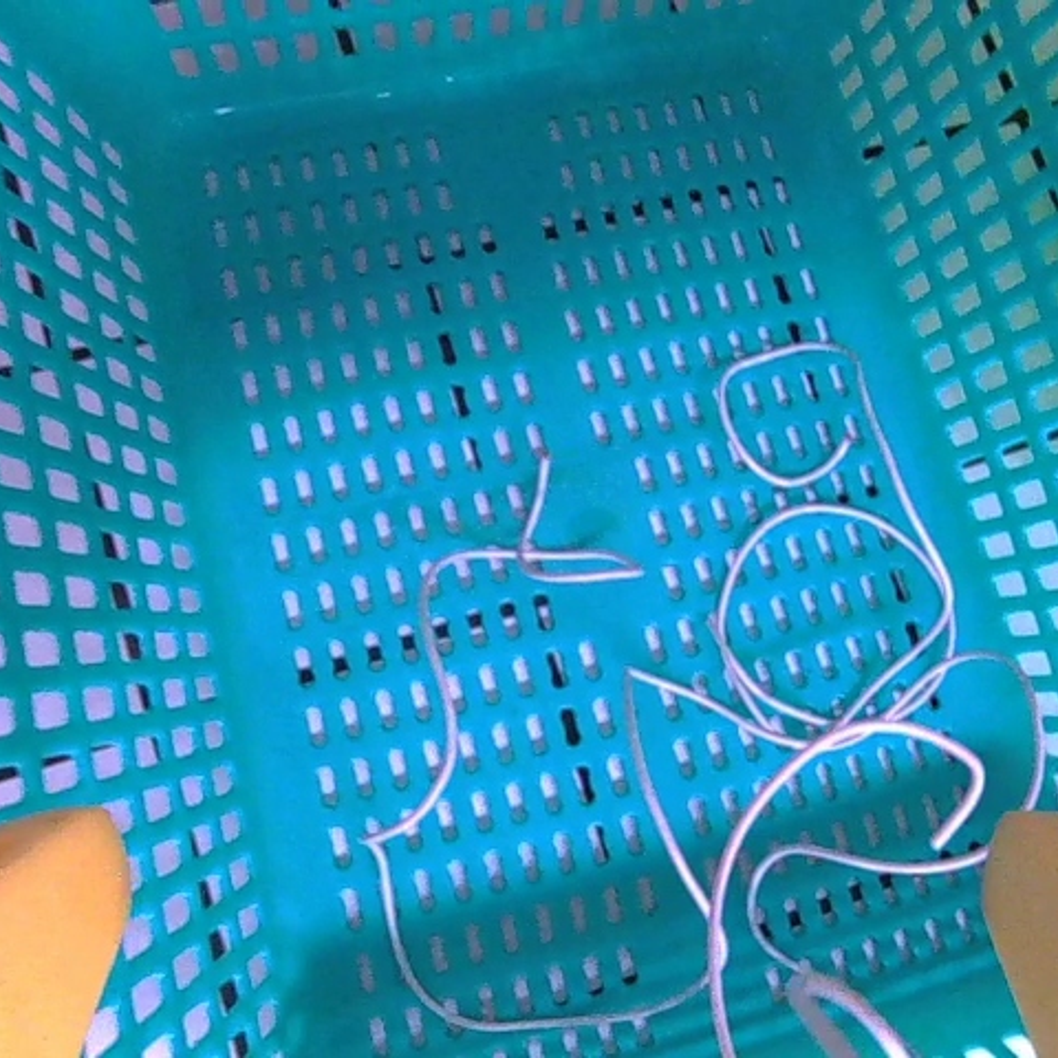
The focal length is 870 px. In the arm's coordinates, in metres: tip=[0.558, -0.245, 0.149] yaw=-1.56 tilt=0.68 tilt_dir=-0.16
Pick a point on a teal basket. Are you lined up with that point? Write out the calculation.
Teal basket: at (239, 296)
Spot straight below the gripper: (476, 773)
Gap right in the picture ≈ -0.067 m
Gap up in the picture ≈ 0.124 m
Picture right, in the arm's axes = (cos(yaw), sin(yaw)) = (cos(-1.56), sin(-1.56)) = (0.011, -1.000)
Picture up, in the arm's axes = (-sin(yaw), cos(yaw)) = (1.000, 0.011)
Move = gap right · picture right + gap up · picture up = -0.067 · (0.011, -1.000) + 0.124 · (1.000, 0.011) = (0.123, 0.068) m
Target = tip + move = (0.558, -0.245) + (0.123, 0.068) = (0.681, -0.177) m
Distance to move = √(0.123² + 0.068²) = 0.141 m
Lined up (within 0.02 m)? 0.141 ≥ 0.02, so no
